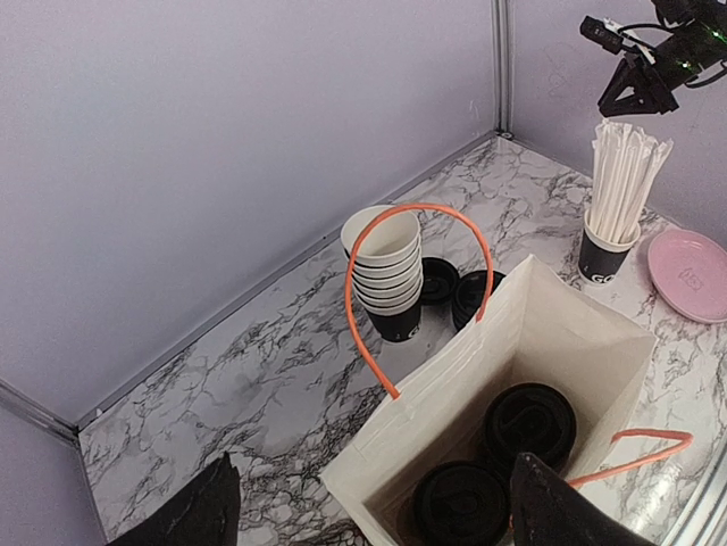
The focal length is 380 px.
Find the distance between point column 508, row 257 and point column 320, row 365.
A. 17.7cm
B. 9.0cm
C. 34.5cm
C. 34.5cm
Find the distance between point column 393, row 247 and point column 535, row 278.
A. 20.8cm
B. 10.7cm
A. 20.8cm
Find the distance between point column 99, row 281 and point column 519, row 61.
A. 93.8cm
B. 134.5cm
A. 93.8cm
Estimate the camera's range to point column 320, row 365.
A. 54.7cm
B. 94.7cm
A. 54.7cm
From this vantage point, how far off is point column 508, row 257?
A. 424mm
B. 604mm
B. 604mm
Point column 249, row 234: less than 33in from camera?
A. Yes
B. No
A. Yes
